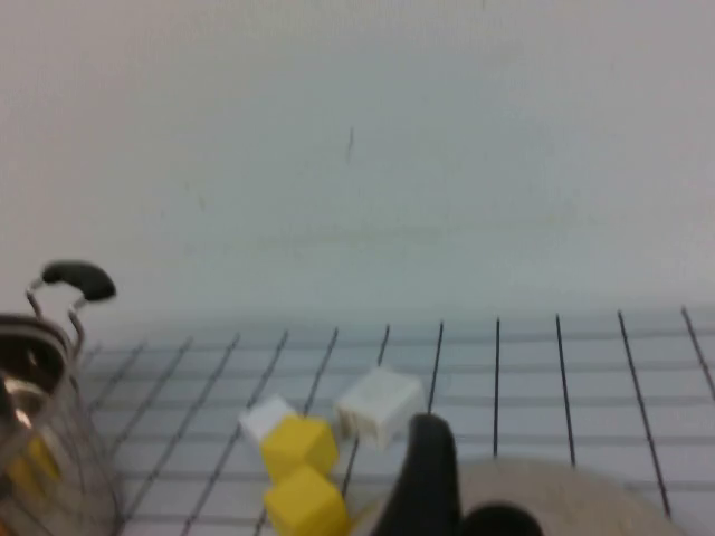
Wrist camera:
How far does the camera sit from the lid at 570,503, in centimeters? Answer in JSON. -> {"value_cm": 36.8}
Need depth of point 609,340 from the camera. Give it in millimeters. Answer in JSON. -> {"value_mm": 544}
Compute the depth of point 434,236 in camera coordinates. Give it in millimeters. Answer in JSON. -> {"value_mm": 581}
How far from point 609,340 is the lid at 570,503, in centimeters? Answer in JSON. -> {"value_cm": 21.0}
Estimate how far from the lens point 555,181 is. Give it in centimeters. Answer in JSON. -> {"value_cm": 53.6}
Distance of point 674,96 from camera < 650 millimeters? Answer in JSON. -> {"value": true}
